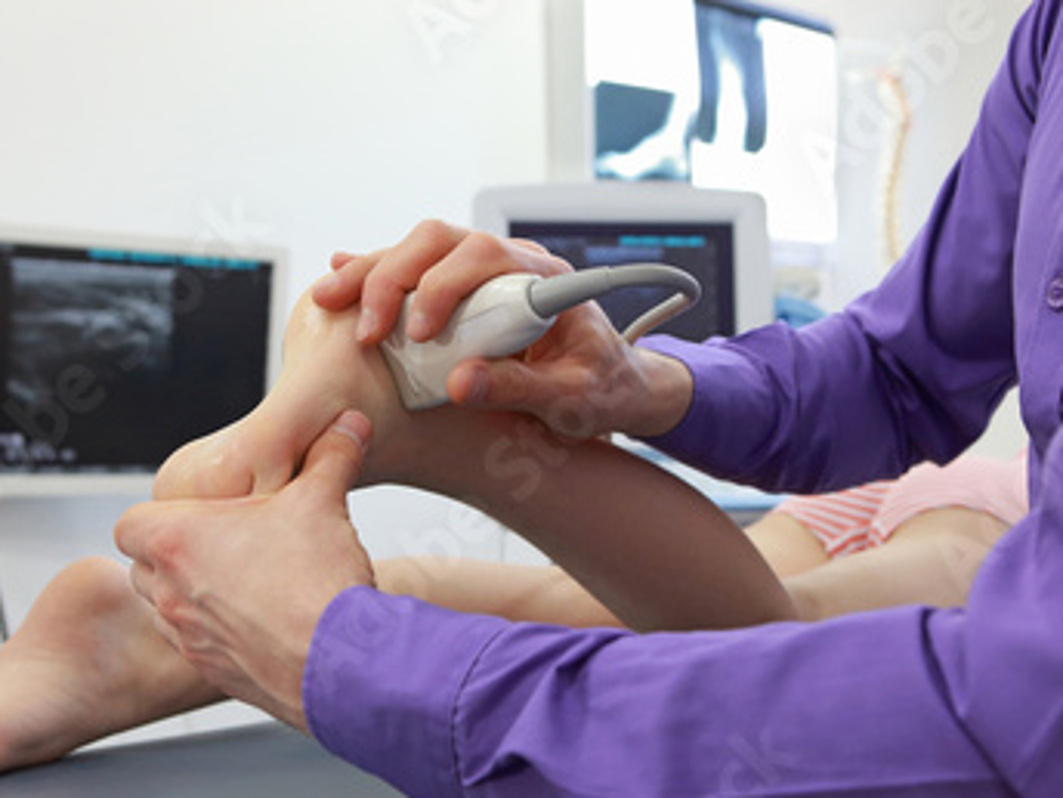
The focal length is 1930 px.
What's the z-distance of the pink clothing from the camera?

1.7 meters

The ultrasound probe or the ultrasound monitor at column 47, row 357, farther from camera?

the ultrasound monitor

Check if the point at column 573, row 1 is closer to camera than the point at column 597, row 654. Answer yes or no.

no

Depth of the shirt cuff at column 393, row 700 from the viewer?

0.9 meters

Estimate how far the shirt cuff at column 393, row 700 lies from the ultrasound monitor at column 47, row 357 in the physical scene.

1.0 meters

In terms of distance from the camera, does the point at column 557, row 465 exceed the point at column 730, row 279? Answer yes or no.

no

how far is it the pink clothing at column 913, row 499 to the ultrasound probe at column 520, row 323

0.7 meters

